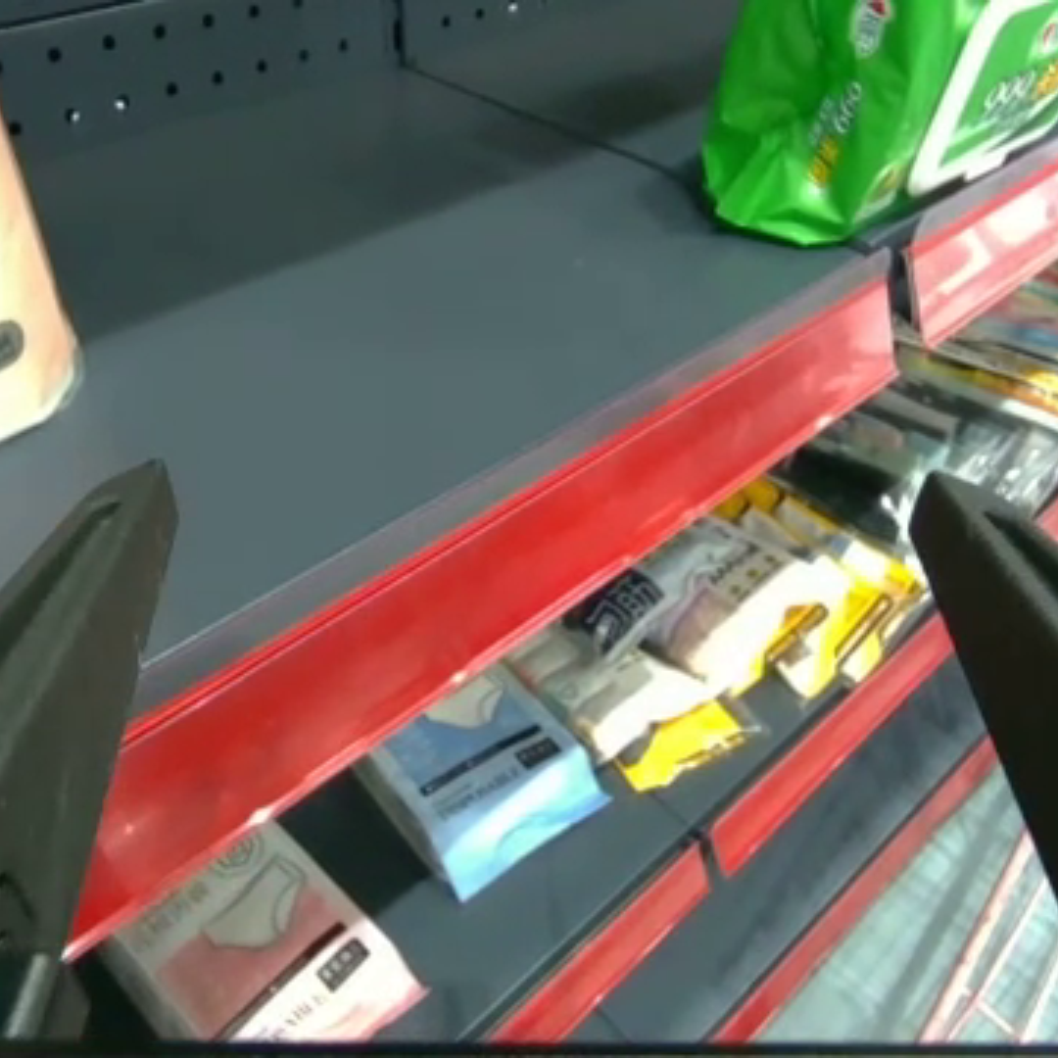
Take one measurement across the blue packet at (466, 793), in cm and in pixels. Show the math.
Real size ≈ 12.5 cm
Edge pixels: (408, 838), (561, 723)
Size in the image = √((561 − 408)² + (838 − 723)²) = 191 px
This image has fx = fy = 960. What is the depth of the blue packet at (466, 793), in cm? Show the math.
Distance from the camera = focal length × real size / size in the image = 960 × 12.5 / 191 = 62.8 cm
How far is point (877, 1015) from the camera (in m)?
1.008
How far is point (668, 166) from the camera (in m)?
0.415
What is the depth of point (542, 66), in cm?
51.9
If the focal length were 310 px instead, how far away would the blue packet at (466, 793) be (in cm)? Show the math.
Distance from the camera = focal length × real size / size in the image = 310 × 12.5 / 191 = 20.3 cm
